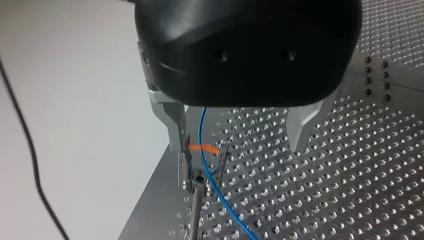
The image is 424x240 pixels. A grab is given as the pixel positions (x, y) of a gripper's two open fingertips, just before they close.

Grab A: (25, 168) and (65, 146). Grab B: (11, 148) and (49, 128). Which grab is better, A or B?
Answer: B

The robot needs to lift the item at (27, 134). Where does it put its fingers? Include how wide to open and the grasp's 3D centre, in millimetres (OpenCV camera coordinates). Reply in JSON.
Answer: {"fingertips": [[17, 133], [38, 125]], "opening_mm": 26, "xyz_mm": [-241, 0, 392]}

